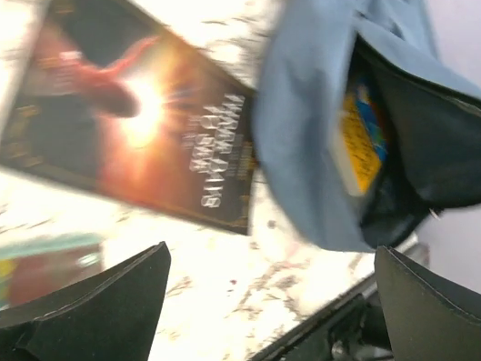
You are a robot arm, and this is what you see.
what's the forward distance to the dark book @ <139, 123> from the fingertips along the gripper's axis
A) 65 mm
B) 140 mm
B)
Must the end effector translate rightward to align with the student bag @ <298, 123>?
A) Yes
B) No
A)
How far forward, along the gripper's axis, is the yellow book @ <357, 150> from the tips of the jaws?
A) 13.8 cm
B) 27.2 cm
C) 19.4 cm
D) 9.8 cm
B)
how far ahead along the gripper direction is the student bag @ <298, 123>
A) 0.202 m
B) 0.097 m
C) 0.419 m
A)
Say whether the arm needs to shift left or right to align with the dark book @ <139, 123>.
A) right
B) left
B)
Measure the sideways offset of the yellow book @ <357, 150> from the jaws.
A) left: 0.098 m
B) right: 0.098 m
B)
